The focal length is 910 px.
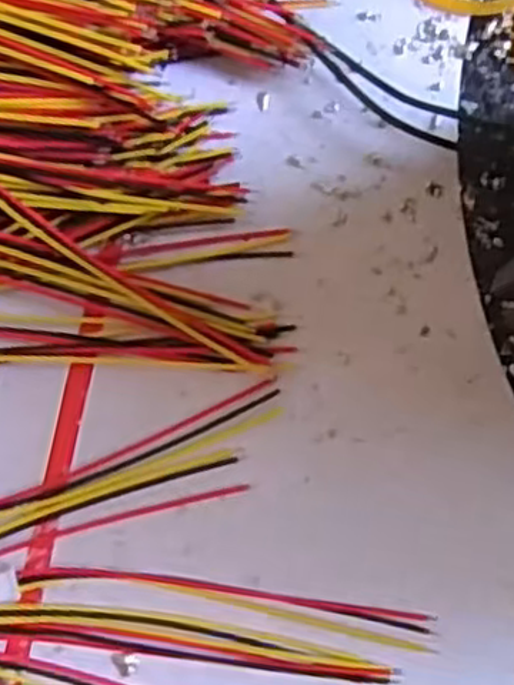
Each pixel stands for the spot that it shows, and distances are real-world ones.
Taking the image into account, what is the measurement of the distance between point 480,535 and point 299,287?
5.3 cm

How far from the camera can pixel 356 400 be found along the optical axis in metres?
0.161

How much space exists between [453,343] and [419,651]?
5.1cm

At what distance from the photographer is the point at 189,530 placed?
162 millimetres

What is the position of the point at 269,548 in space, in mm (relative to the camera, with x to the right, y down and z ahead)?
(2, 34, 160)

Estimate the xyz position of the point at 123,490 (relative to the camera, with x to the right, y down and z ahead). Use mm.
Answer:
(-23, 25, 163)

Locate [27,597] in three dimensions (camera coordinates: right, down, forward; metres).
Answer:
(-0.038, 0.042, 0.161)

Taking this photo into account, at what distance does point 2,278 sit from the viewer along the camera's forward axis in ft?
0.542

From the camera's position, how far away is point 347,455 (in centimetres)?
16.1

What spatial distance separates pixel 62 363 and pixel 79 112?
0.045 meters

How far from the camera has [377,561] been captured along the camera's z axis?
158 millimetres

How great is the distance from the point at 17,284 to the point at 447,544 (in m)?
0.087

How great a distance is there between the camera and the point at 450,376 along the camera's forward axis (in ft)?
0.526

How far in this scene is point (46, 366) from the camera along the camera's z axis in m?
0.165

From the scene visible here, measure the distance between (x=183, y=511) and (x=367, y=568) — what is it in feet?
0.107

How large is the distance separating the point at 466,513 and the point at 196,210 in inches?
2.78

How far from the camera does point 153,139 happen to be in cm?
16.3

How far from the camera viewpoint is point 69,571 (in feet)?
0.530
